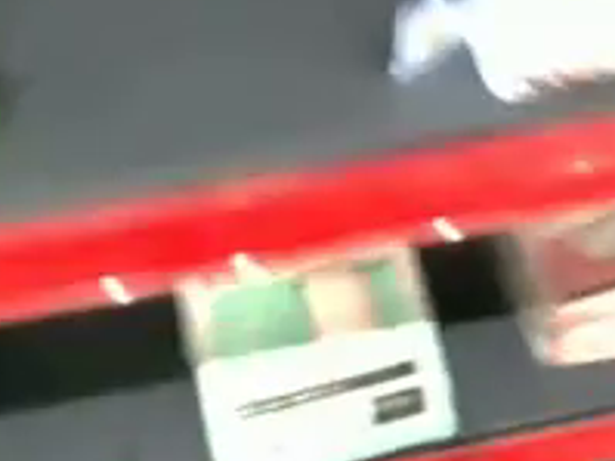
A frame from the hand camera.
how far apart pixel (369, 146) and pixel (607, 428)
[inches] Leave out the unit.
17.7
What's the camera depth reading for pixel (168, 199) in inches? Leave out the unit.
15.7
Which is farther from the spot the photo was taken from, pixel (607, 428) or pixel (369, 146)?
pixel (607, 428)
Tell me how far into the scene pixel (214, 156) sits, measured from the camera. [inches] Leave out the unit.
16.0
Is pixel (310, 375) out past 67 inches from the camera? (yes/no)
No
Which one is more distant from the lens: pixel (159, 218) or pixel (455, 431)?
pixel (455, 431)
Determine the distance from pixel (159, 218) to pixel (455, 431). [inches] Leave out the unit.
16.6
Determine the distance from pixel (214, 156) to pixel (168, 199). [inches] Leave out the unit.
1.0
